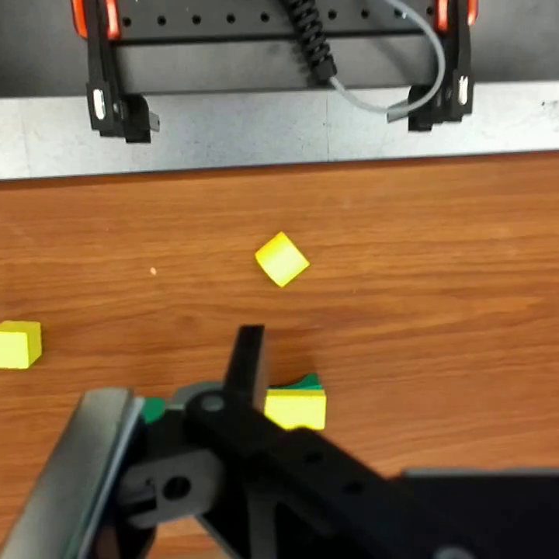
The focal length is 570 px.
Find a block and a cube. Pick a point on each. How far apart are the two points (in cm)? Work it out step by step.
Block: pixel (296, 409), depth ≈ 46.2 cm
Cube: pixel (12, 347), depth ≈ 42.7 cm
Difference in the image plane ≈ 21.8 cm
Depth difference = 46.2 − 42.7 = 3.5 cm
Straight-line distance = √(difference in the image plane² + depth difference²) = √(21.8² + 3.5²) = 22.1 cm
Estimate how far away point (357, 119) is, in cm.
116.5
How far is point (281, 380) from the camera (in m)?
0.499
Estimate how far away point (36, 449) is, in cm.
49.2
